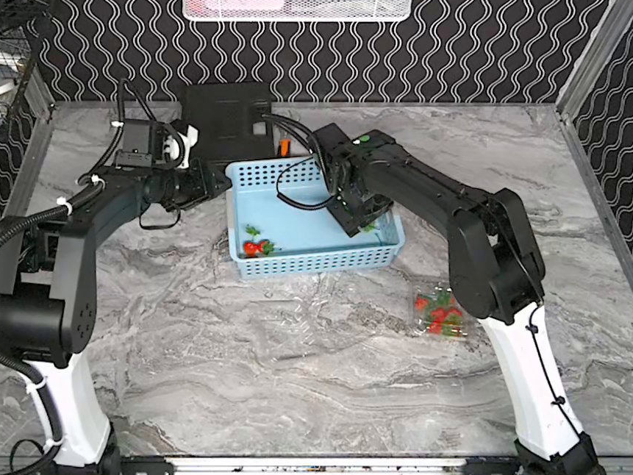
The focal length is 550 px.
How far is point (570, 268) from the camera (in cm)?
97.8
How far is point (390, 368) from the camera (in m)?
0.868
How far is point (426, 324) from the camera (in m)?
0.884
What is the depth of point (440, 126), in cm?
119.1
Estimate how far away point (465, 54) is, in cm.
117.0
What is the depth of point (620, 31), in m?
1.076
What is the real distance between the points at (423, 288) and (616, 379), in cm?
31.6
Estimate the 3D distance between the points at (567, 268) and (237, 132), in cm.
65.8
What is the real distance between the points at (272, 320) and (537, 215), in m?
0.548
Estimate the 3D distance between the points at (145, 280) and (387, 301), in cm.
42.2
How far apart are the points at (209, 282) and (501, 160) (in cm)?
64.4
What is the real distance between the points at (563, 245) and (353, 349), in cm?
44.5
